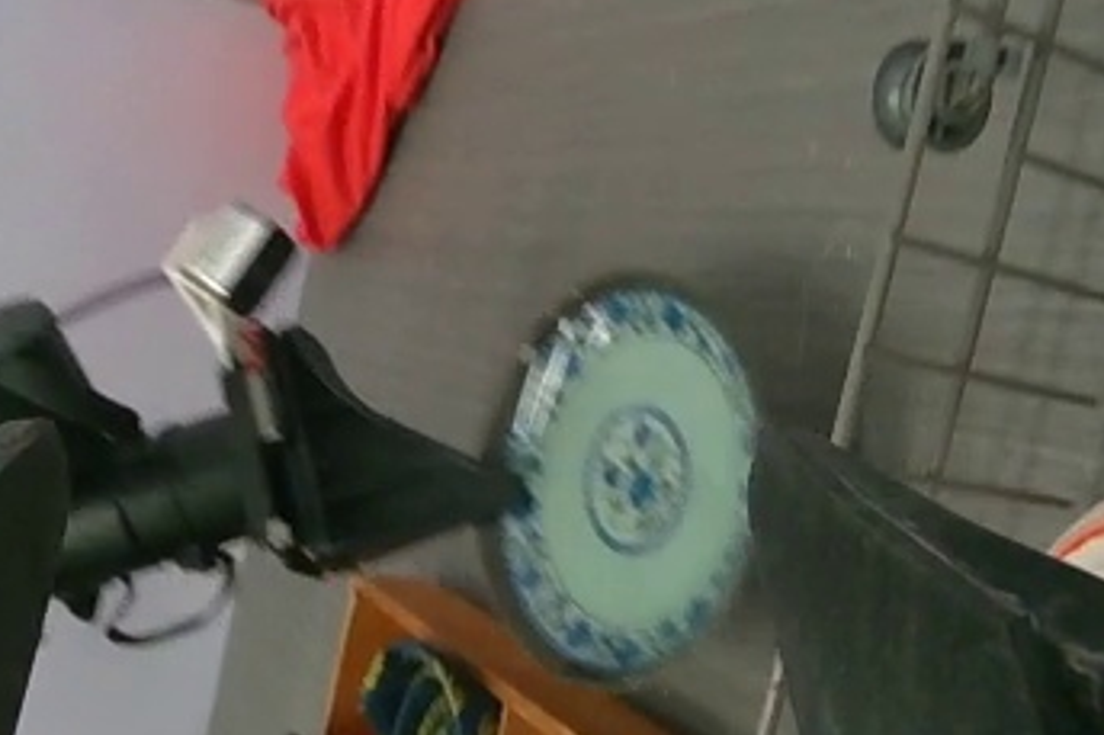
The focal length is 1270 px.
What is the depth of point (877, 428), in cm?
42.5
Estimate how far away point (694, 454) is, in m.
0.424
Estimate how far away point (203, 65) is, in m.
0.967
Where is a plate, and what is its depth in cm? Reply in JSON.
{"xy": [627, 438], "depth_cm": 45.9}
